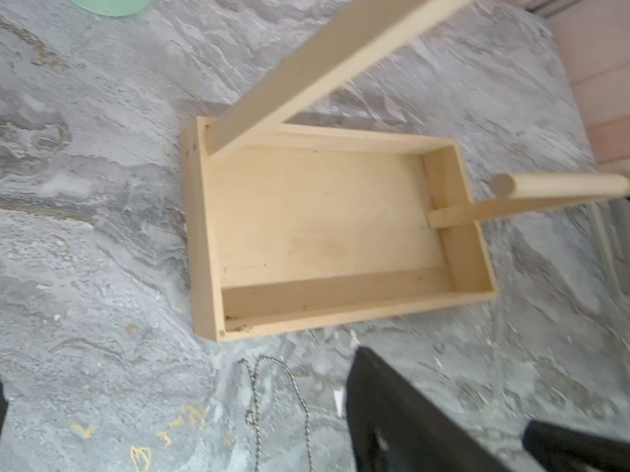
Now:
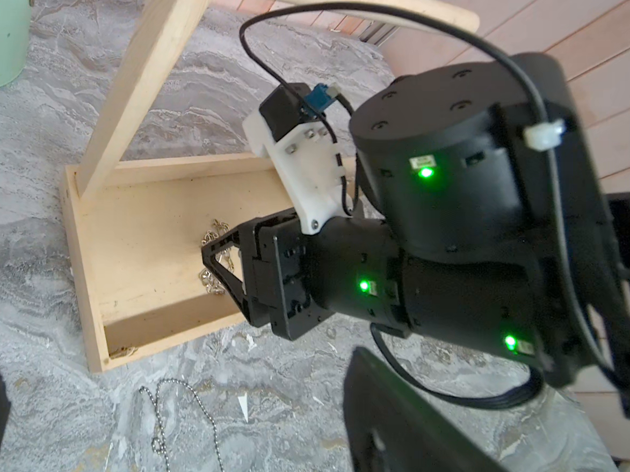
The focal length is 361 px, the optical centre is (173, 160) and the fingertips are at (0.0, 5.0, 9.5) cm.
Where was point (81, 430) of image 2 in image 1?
[182, 387]
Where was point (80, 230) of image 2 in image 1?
[206, 187]
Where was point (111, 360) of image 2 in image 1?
[227, 332]
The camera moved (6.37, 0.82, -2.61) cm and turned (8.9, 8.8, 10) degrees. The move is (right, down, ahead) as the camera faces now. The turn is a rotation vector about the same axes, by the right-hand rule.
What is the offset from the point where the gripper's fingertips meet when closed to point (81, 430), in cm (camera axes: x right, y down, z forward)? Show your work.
In image 1: (182, 387)
Lens distortion: small
Without the rotation = (182, 387) rotated by (-8.9, -8.8, -10) degrees = (174, 473)
Shift in x = 174 − 81 = 93 px
Pixels from centre = 174 − 173 = 1 px
Depth = (focal length × move right − pixels from centre × move ahead) ÷ shift = (361 × 6.37 − 1 × (-2.61)) ÷ 93 = (2299.57 − (-2.61)) ÷ 93 = 2302.18 ÷ 93 = 24.8 cm
Right of the camera ≈ -6.3 cm
Down from the camera ≈ 17.4 cm
Offset = (right, down, depth) − fingertips = (-6.3, 17.4, 24.8) − (0.0, 5.0, 9.5) = (-6.3, 12.4, 15.3) cm
Would the fingertips close on that exact spot? no
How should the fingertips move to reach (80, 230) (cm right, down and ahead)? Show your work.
In image 1: (206, 187)
Lens distortion: small
Without the rotation = (206, 187) rotated by (-8.9, -8.8, -10) degrees = (160, 243)
Shift in x = 160 − 80 = 80 px
Pixels from centre = 160 − 173 = -13 px
Depth = (focal length × move right − pixels from centre × move ahead) ÷ shift = (361 × 6.37 − (-13) × (-2.61)) ÷ 80 = (2299.57 − 33.93) ÷ 80 = 2265.64 ÷ 80 = 28.3 cm
Right of the camera ≈ -7.3 cm
Down from the camera ≈ 5.1 cm
Offset = (right, down, depth) − fingertips = (-7.3, 5.1, 28.3) − (0.0, 5.0, 9.5) = (-7.3, 0.1, 18.8) cm
Would the fingertips close on that exact spot? no
